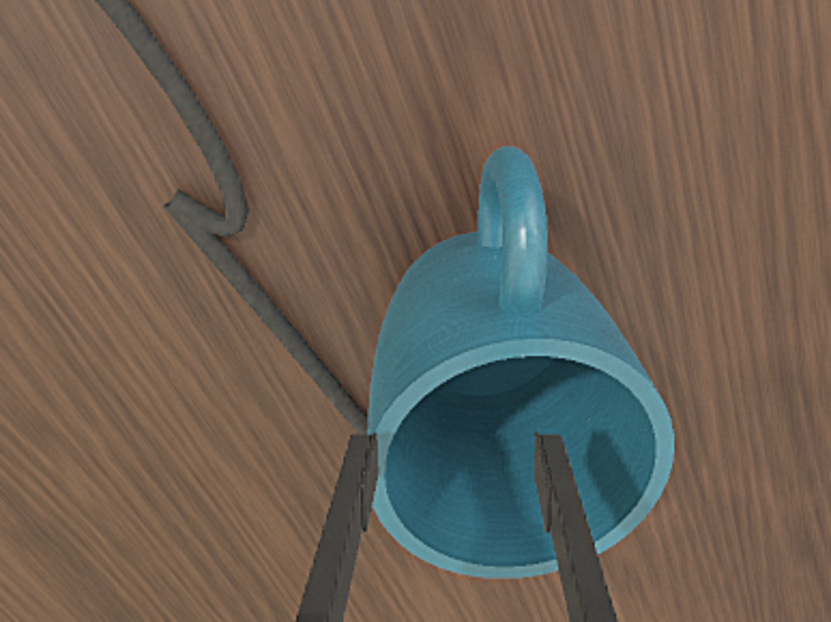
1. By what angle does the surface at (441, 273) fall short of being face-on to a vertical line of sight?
84°
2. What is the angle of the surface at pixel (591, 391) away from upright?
5°
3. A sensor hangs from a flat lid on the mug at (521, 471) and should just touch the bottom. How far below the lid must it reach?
0.071 metres
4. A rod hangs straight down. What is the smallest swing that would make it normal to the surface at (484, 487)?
88°
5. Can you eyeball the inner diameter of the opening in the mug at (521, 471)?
0.066 metres
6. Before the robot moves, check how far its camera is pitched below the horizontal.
61°
